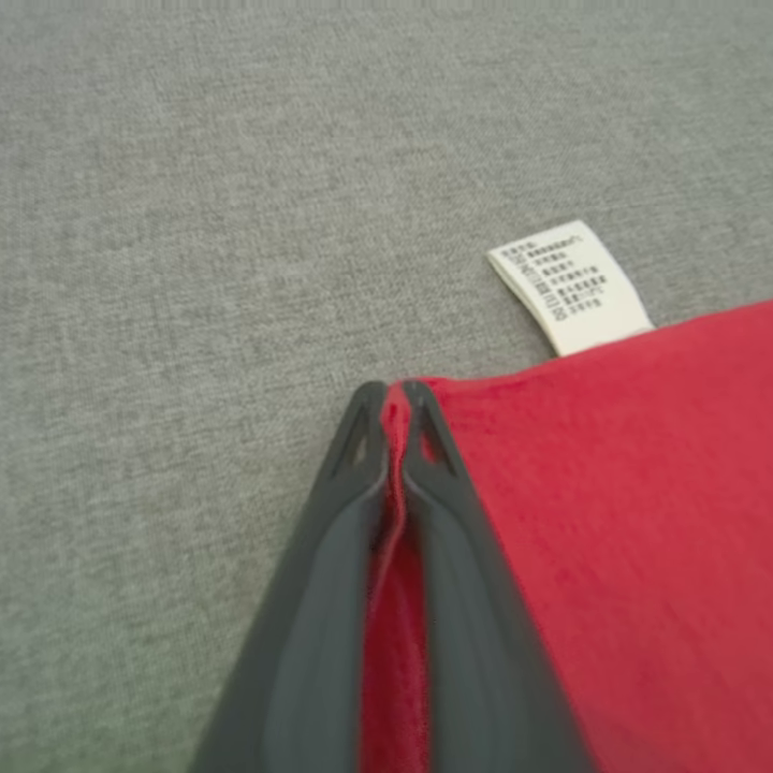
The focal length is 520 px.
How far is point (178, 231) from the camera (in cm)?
11.0
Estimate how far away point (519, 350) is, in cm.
10.6
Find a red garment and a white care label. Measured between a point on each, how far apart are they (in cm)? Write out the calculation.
Red garment: at (764, 514), depth ≈ 9.6 cm
White care label: at (572, 285), depth ≈ 11.1 cm
Gap across the image ≈ 5.5 cm
Depth gap = 11.1 - 9.6 = 1.5 cm
Straight-line distance = sqrt(gap across the image^2 + depth gap^2) = sqrt(5.5^2 + 1.5^2) = 5.7 cm
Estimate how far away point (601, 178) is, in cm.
12.6
